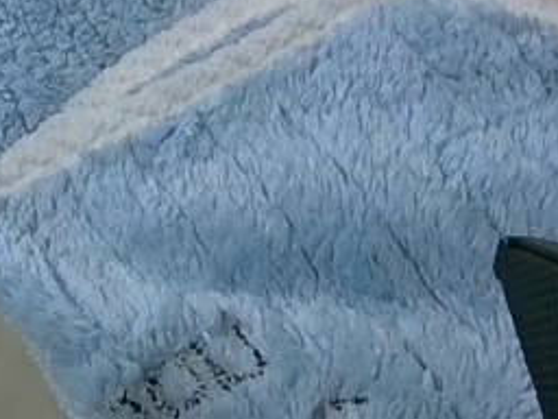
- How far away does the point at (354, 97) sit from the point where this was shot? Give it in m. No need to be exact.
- 0.15 m
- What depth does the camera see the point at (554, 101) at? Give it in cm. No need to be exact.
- 15 cm
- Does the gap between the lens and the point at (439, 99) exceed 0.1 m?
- Yes
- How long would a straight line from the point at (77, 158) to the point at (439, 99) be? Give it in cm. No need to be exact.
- 6 cm
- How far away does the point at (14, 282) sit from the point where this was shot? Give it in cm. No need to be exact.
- 13 cm
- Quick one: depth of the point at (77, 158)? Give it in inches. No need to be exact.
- 5 in
